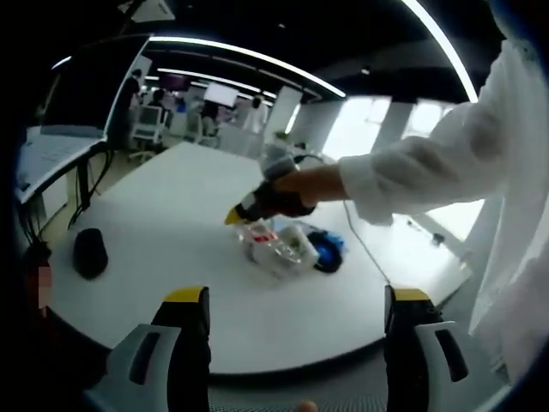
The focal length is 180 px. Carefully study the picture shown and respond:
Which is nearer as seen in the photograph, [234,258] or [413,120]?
[234,258]

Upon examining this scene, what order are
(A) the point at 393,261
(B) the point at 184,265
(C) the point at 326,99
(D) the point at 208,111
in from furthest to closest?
(C) the point at 326,99 → (D) the point at 208,111 → (A) the point at 393,261 → (B) the point at 184,265

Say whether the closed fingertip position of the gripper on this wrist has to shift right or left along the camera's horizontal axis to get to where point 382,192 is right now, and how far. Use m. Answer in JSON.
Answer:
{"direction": "right", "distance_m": 0.130}

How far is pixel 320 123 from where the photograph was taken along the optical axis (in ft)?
16.37

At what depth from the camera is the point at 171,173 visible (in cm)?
51.3

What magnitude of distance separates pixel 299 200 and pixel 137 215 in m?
0.34

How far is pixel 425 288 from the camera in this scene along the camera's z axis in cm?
46.6

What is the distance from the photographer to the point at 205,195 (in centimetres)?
48.5

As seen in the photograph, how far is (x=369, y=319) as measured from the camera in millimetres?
287

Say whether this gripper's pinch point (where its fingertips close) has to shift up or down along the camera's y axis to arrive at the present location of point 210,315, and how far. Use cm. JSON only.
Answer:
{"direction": "down", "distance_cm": 8.9}

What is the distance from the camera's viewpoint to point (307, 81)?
4164 millimetres

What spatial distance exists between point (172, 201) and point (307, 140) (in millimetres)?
5565

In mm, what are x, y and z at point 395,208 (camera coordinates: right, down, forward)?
(150, -4, 235)

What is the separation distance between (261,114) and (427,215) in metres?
2.81

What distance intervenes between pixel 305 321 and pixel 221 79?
19.878 ft

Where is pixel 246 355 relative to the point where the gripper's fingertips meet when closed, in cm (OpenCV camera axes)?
(-5.3, 12.5, 4.1)

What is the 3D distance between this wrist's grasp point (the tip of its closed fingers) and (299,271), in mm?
246

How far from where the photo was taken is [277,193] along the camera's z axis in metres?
0.31

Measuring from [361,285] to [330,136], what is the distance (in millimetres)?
4695

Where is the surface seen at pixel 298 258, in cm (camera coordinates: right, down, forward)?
(1.1, 8.9, 33.1)

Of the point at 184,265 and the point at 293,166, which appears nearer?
the point at 184,265

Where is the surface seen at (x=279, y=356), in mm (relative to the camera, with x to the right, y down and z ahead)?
(-17, 186, 179)

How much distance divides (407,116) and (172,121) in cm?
544.0

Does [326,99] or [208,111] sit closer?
[208,111]

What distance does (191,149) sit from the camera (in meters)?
0.85

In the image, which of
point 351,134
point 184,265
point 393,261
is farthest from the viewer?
point 351,134

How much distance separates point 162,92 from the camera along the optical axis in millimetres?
2115
